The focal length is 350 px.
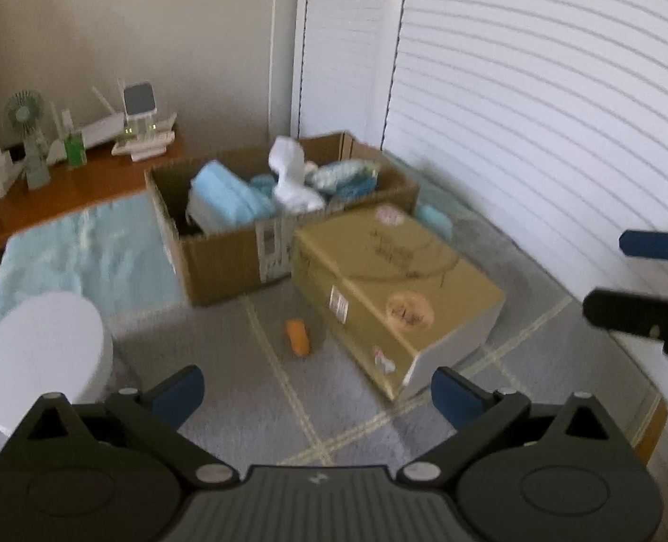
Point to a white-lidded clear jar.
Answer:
(45, 346)

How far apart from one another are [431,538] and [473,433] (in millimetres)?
35

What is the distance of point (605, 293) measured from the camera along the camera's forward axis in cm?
11.7

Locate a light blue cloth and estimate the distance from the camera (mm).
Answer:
(227, 200), 279 mm

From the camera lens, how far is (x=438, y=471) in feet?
0.189

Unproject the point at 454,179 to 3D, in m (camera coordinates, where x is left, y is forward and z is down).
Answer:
(-0.170, 0.465, -0.129)

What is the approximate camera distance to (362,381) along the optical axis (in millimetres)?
231

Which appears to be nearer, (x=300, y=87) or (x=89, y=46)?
(x=89, y=46)

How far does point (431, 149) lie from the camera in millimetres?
486

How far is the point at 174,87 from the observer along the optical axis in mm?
765

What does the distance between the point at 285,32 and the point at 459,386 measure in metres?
0.983

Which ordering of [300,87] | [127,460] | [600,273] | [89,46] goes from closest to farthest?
[127,460]
[600,273]
[89,46]
[300,87]

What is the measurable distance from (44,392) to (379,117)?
1.930ft

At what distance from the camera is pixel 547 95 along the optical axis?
297mm

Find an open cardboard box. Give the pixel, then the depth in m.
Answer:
(227,257), 0.246 m

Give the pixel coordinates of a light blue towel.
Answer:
(84,257)

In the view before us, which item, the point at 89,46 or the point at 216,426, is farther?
the point at 89,46

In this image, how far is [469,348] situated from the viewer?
23.9cm

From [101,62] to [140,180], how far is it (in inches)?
17.00

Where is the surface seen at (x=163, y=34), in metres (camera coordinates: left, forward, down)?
(0.414, 0.658, -0.599)

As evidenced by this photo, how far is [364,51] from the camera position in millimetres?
590

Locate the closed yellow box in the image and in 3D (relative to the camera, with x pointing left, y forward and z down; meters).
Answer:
[393,290], at (-0.037, 0.214, 0.012)
